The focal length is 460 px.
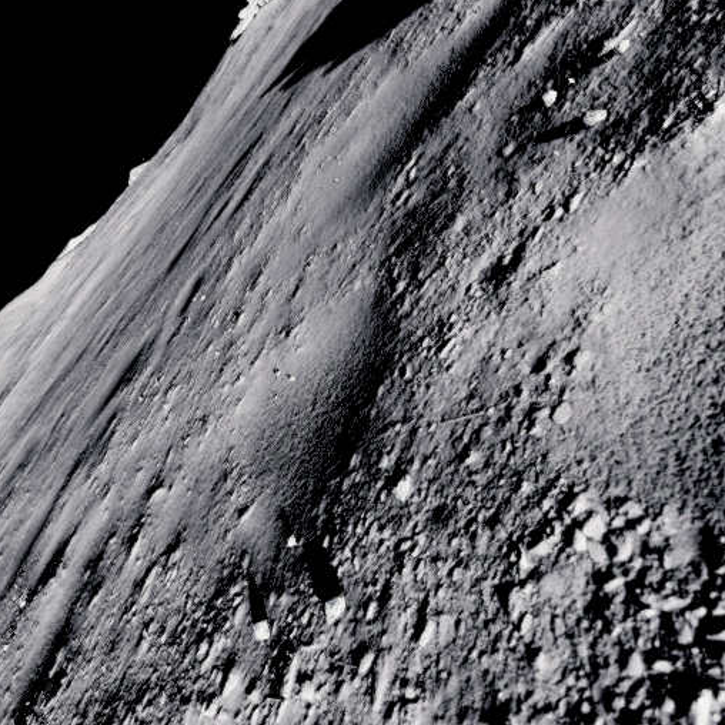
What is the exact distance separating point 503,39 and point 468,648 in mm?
2190

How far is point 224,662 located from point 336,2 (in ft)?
43.8

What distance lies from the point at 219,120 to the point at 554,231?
1996cm

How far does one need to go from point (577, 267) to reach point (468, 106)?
44.4 inches

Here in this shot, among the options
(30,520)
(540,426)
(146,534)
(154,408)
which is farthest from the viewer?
(30,520)

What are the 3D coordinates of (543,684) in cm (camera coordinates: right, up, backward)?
(28, -50, -75)

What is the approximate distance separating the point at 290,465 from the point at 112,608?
4.21ft

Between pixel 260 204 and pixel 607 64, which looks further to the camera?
pixel 260 204

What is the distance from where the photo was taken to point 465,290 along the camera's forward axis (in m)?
1.33

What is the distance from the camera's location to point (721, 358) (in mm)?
795

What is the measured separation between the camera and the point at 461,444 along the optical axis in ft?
3.55

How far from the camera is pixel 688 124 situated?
3.47 feet

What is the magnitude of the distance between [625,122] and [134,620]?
238 cm

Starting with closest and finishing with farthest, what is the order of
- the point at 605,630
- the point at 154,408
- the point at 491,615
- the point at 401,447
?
the point at 605,630, the point at 491,615, the point at 401,447, the point at 154,408

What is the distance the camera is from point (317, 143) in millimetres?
3369

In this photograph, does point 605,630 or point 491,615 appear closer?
point 605,630

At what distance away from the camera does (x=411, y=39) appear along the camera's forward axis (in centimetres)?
292

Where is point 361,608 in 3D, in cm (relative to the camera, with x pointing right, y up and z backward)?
(-1, -56, -106)

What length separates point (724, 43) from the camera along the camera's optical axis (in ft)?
3.60

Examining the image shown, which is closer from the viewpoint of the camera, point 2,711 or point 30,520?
point 2,711

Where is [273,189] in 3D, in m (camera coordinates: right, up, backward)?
(-0.75, 1.45, -3.71)

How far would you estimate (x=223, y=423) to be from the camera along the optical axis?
2.13 metres

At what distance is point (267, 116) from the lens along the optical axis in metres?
7.82
